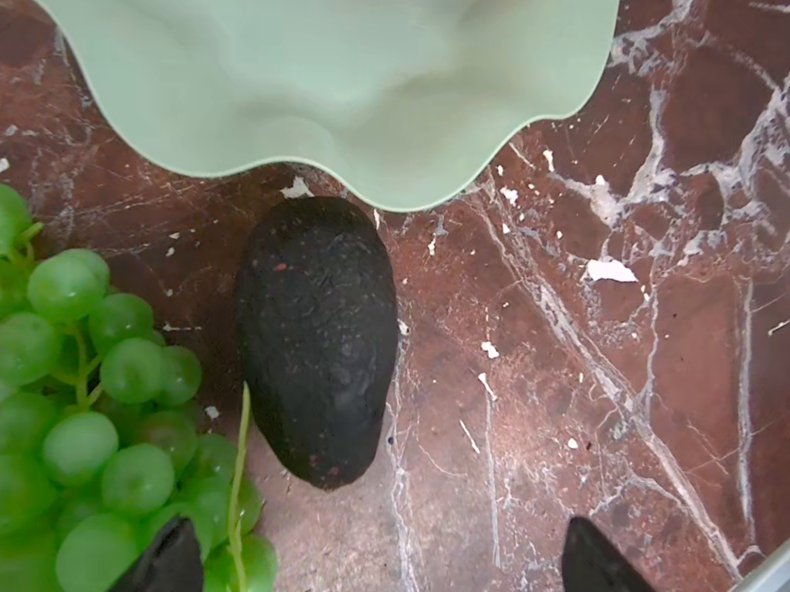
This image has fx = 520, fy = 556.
Input: How wide does the dark avocado at 319,337 measure?
1. 443 mm
2. 105 mm
3. 216 mm
4. 51 mm
Output: 4
Input: Give the depth of the dark avocado at 319,337 relative to the camera.
1. 289 mm
2. 47 mm
3. 157 mm
4. 86 mm
Output: 3
